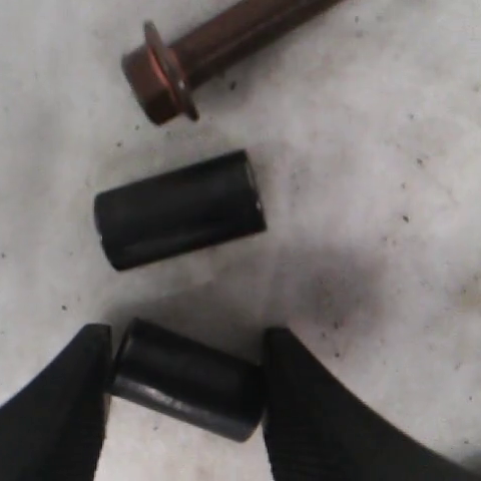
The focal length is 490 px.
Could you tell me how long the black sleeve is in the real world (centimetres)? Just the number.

3.4

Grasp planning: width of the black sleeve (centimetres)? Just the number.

1.6

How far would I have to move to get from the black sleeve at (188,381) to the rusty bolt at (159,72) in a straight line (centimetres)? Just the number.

6.4

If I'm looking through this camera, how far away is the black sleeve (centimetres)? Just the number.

10.6

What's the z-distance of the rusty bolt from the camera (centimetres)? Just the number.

9.1

